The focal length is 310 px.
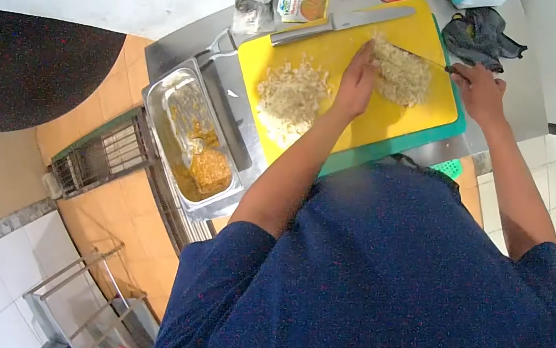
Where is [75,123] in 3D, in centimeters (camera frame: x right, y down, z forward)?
(-144.6, -32.3, 175.5)

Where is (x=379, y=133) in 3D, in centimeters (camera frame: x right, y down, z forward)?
(21.6, -8.9, 62.5)

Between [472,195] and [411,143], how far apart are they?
2.824ft

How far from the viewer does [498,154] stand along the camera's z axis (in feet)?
1.375

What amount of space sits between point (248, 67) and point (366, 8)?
0.965ft

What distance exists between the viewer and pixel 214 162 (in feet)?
2.413

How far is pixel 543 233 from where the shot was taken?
0.325 m

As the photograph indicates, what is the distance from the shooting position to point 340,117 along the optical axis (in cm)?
51.6

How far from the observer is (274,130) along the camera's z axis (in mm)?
668

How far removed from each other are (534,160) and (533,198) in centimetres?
127.2

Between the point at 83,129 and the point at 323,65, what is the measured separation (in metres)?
1.879

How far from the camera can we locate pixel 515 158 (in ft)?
1.310

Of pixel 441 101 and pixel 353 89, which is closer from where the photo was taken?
pixel 353 89

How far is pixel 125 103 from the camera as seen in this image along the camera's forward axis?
1630mm

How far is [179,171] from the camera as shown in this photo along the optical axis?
0.730 metres

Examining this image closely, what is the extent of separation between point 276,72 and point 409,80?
28.8 cm

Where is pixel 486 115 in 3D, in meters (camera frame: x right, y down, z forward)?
(0.362, -0.106, 0.438)

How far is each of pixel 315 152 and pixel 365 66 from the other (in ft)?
0.640

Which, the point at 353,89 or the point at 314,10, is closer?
the point at 353,89

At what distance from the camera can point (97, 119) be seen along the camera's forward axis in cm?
170.1
